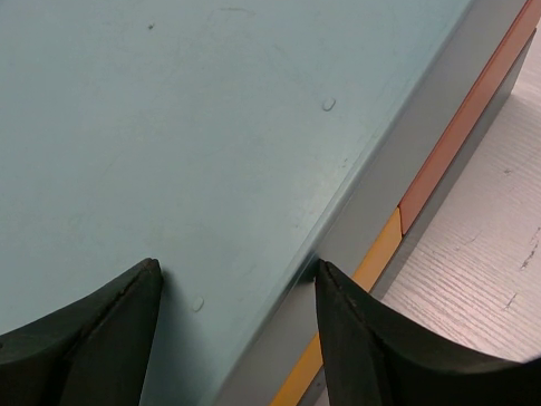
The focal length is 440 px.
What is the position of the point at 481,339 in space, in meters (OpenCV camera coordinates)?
(0.154, 0.100, 0.317)

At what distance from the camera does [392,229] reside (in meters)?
0.223

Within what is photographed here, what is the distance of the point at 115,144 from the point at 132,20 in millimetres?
59

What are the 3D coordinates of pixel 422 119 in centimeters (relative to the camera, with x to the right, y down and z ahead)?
(5.6, -3.0, 16.4)

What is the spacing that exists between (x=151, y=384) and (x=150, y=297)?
31 mm

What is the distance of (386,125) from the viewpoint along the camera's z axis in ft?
0.462

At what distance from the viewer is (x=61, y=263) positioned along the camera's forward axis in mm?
164

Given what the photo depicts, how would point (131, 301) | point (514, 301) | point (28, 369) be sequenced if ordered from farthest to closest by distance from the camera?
point (514, 301) > point (131, 301) > point (28, 369)

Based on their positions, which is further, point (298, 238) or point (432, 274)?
point (432, 274)

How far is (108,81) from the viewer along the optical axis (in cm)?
18.4

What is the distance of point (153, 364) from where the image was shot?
0.459ft

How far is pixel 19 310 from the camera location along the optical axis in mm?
163

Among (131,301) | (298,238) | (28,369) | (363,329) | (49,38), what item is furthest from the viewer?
(49,38)

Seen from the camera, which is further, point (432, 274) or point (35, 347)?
point (432, 274)

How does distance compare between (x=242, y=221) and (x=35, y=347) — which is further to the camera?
(x=242, y=221)

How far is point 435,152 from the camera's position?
0.216m

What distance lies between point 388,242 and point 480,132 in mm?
136

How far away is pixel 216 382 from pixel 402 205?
127mm

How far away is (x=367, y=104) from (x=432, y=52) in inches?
1.02

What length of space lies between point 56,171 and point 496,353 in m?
0.309

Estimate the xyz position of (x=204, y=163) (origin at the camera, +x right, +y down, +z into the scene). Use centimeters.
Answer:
(-2.4, -1.4, 15.8)

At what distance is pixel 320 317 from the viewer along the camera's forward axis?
13.5cm

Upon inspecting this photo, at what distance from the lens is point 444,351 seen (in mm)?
75
